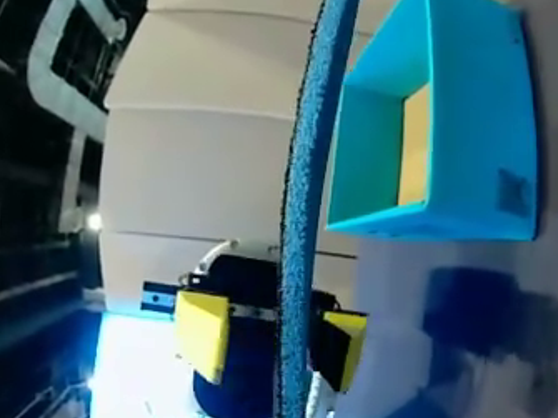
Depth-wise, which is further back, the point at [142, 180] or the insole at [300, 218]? The point at [142, 180]
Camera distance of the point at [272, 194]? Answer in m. 1.802 metres
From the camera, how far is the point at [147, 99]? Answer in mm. 1666 millimetres
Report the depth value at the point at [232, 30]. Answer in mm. 1868 millimetres
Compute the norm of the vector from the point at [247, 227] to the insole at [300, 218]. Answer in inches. 69.4 inches
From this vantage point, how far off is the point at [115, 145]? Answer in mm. 1733 millimetres
